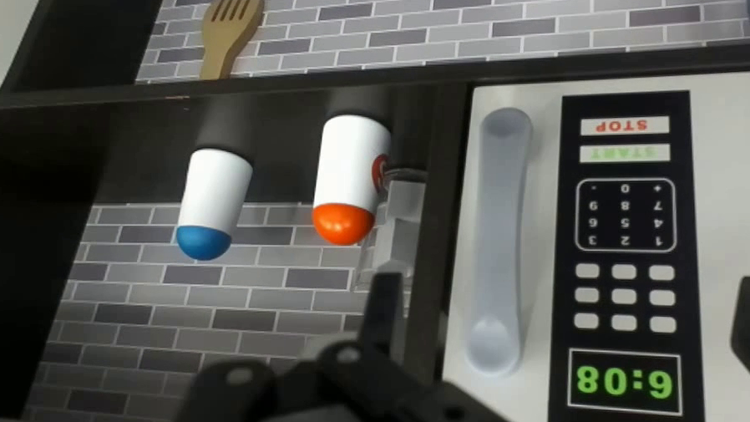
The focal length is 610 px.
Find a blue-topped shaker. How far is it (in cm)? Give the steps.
Location: (215, 195)
Edge pixels: (201, 260), (224, 150)
Size in the image = √((224 − 201)² + (260 − 150)²) = 112 px
Real size ≈ 6.0 cm
Distance from the camera = focal length × real size ÷ size in the image = 610 × 6.0 ÷ 112 = 32.7 cm
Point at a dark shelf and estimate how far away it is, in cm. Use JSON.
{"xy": [278, 144], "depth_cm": 32.4}
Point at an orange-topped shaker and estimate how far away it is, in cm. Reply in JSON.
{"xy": [351, 170], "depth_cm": 27.9}
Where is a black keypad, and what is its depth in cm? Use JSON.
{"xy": [625, 254], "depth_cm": 21.7}
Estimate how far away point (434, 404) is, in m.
0.094
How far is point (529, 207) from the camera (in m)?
0.232
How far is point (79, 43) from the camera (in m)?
0.435
